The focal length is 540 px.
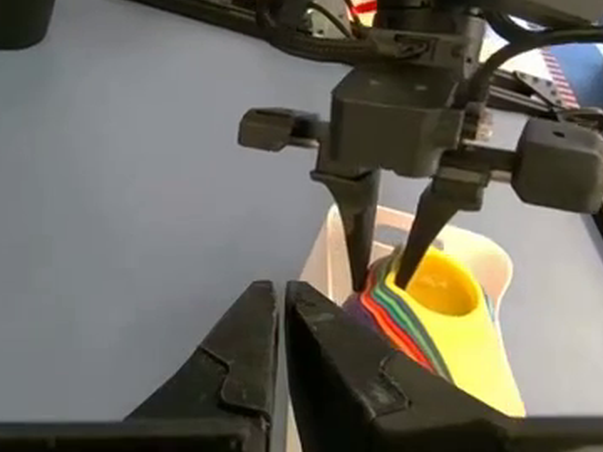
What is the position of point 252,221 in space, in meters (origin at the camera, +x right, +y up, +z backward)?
(-0.041, 0.003, -0.441)

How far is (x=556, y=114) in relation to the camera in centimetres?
73.4

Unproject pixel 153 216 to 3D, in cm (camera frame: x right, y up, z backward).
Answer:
(-11.3, 0.7, -40.6)

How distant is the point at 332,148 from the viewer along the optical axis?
0.252 metres

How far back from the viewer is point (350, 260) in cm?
33.0

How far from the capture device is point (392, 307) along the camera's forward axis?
0.308 meters

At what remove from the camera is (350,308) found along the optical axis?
0.325 m

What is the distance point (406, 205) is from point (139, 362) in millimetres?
296

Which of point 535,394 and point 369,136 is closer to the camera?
point 369,136

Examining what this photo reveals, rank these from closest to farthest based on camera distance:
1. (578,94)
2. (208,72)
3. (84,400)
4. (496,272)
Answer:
(84,400) < (496,272) < (208,72) < (578,94)

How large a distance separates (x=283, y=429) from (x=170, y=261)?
138 mm

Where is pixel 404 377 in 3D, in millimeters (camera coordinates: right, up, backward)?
(12, -19, -69)

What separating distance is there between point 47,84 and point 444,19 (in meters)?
0.351

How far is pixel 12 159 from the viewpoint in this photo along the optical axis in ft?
1.282

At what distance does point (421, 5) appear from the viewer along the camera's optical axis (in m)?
0.257

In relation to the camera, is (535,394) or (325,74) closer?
(535,394)

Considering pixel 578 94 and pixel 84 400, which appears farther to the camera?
pixel 578 94

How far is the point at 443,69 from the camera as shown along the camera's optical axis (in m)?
0.250

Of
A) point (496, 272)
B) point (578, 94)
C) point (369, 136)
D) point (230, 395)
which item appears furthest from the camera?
point (578, 94)

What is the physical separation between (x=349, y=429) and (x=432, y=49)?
22.0 centimetres

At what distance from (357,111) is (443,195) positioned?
0.272 feet

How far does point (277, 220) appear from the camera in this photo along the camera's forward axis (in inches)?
17.77

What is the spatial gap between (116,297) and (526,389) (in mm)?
310
